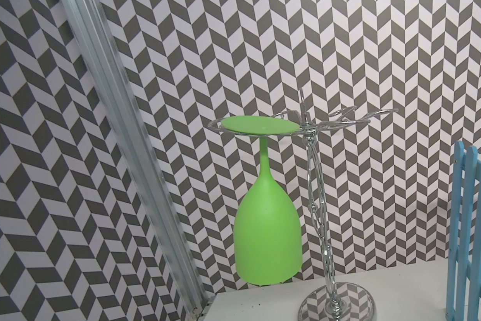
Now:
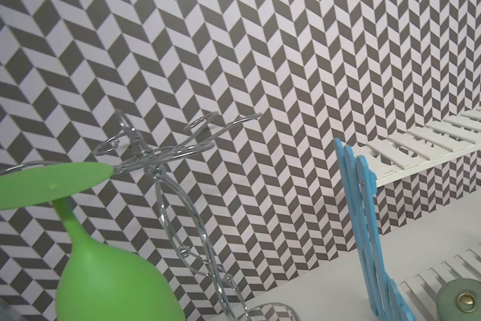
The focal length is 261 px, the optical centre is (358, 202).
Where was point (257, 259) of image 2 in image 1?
[346, 242]
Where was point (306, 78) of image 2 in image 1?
[430, 90]
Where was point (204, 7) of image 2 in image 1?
[362, 24]
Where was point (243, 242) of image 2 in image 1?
[340, 223]
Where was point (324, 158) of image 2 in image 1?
[427, 166]
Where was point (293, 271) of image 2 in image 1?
[373, 263]
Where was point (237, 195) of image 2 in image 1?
[347, 181]
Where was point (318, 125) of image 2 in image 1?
[429, 135]
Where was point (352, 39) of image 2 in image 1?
[479, 62]
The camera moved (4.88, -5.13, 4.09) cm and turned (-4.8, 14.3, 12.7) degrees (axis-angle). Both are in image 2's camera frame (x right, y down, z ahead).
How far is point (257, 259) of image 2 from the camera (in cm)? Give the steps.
Same point in image 1: (346, 242)
Lens distortion: small
With the camera's turn undone = (346, 242) rotated by (4.8, -14.3, -12.7) degrees = (287, 230)
Parallax in x = 287 - 257 = 30 px
Pixels from centre = 287 - 358 = -71 px
Depth = (focal length · move right - pixels from centre · move ahead) / parallax = (261 · 4.88 - (-71) · 4.09) / 30 = (1273.68 - (-290.39)) / 30 = 1564.07 / 30 = 52.1 cm
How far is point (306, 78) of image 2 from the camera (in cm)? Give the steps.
Same point in image 1: (430, 90)
Lens distortion: small, but non-square pixels can throw off triangulation
Depth by eye ≈ 45.0 cm
